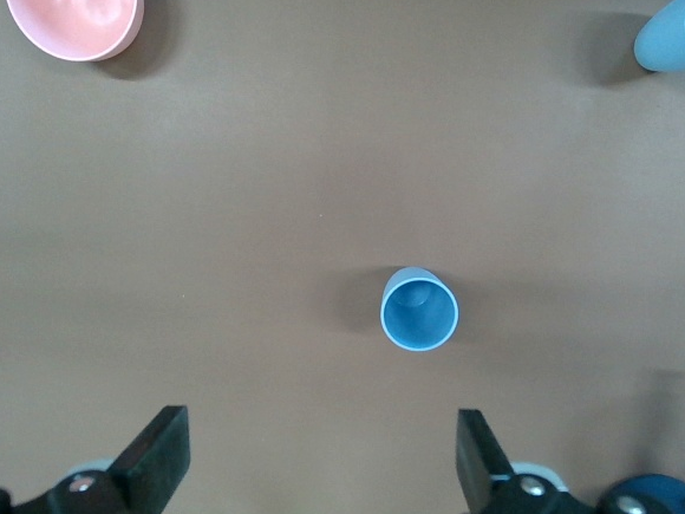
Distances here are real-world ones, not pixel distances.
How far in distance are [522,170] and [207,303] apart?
1.367 ft

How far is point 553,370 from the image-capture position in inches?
22.60

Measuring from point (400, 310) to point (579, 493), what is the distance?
0.363 metres

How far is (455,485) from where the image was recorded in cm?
61.6

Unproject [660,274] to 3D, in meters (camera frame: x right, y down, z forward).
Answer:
(0.389, 0.022, 0.541)

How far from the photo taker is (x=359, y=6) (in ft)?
1.644

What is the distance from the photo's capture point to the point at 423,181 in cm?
53.6

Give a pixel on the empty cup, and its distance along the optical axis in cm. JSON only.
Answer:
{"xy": [419, 307], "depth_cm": 55.7}

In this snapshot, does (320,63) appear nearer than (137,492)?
No

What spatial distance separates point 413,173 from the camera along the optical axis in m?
0.534

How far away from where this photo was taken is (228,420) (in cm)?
61.5

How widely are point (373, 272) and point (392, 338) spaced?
0.389 ft

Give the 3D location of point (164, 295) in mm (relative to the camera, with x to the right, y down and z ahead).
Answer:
(-224, 49, 583)

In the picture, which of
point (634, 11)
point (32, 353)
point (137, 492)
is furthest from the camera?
point (32, 353)

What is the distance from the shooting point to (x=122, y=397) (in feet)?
2.023

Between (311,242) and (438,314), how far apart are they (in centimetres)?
17.5

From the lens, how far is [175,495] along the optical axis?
0.645 metres

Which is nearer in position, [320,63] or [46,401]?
[320,63]
